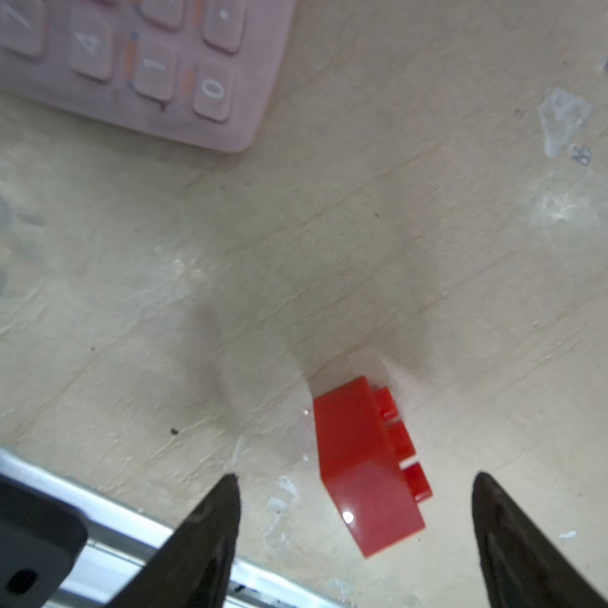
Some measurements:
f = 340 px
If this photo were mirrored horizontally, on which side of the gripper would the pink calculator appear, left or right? Right
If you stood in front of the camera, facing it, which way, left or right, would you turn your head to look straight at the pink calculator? Right
